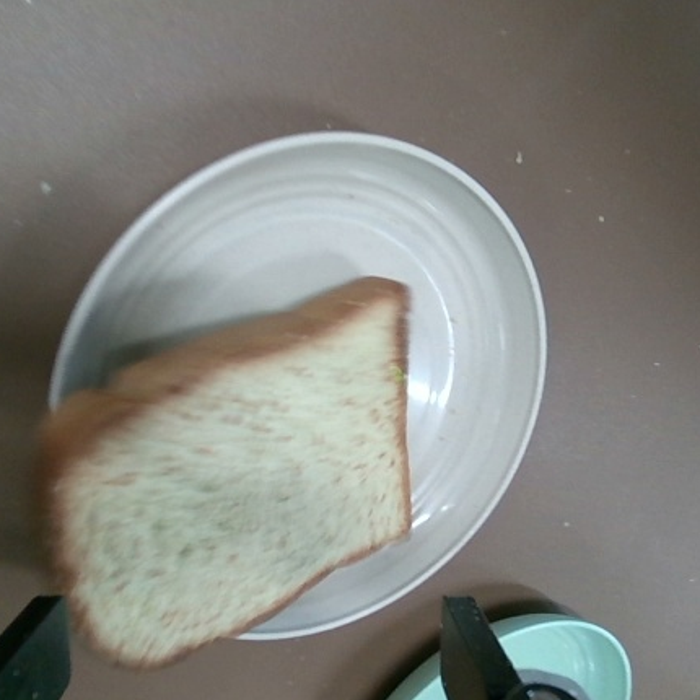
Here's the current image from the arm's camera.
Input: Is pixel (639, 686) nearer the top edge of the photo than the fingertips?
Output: No
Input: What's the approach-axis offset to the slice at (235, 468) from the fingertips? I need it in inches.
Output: About 1.6 inches
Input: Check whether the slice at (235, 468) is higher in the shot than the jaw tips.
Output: Yes
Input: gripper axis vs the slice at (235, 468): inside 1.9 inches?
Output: Yes
